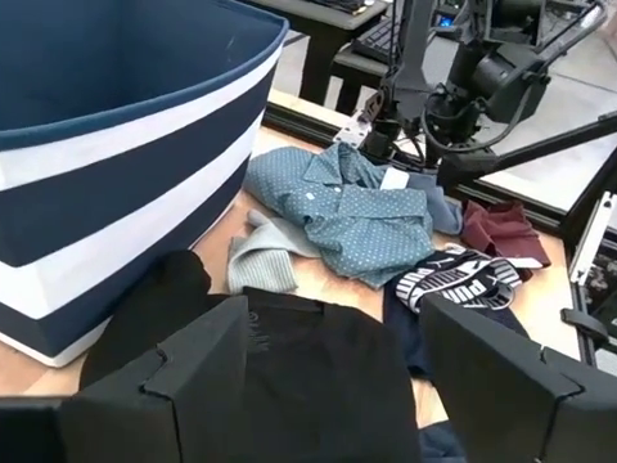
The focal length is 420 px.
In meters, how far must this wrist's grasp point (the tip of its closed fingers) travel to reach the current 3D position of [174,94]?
0.232

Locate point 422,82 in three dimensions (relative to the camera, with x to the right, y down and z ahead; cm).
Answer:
(18.4, -24.0, 68.3)

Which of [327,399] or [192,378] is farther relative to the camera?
[327,399]

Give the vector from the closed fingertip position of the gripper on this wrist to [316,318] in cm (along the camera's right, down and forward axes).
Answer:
(0.3, 7.1, 32.9)

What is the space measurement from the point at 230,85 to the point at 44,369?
1.016ft

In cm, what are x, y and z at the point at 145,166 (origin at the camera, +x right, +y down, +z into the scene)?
(-12.1, -4.8, 30.4)

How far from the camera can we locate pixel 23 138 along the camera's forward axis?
206 mm

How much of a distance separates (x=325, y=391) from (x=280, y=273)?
7.21 inches

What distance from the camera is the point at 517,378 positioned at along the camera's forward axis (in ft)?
0.222

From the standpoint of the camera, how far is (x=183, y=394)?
62 mm

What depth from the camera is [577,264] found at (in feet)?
2.207

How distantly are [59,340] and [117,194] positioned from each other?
0.148 m

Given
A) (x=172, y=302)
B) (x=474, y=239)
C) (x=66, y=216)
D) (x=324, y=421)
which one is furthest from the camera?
(x=474, y=239)

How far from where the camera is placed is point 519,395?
2.64 inches

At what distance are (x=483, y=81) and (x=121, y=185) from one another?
404mm

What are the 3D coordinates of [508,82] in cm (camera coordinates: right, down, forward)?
(21.4, -15.9, 45.5)

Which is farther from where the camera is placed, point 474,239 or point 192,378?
point 474,239

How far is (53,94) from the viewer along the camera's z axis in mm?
516

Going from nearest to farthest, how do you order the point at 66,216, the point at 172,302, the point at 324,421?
the point at 66,216
the point at 324,421
the point at 172,302

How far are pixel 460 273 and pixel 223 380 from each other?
507mm

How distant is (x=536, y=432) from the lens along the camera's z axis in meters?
0.063

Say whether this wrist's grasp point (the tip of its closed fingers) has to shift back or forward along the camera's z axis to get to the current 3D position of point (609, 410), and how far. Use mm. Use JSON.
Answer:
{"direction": "back", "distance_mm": 59}

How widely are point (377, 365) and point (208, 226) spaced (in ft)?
0.916

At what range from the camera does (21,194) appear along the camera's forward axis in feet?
0.748

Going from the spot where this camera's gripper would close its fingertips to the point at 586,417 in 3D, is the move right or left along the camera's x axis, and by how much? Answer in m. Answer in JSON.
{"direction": "right", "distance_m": 0.030}

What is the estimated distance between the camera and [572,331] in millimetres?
574
